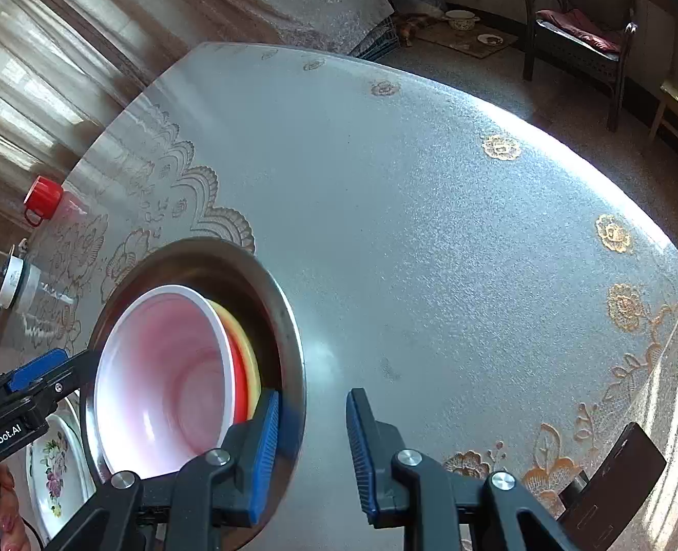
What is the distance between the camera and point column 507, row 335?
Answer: 0.14 m, roughly.
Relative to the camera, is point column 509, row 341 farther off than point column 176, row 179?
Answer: no
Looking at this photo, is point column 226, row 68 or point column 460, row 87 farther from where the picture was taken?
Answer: Point column 460, row 87, by depth.
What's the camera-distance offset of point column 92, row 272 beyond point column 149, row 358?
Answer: The gap is 0.14 m.
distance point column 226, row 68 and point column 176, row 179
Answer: About 0.26 m.
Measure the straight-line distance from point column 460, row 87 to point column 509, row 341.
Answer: Roughly 1.70 m in a straight line.
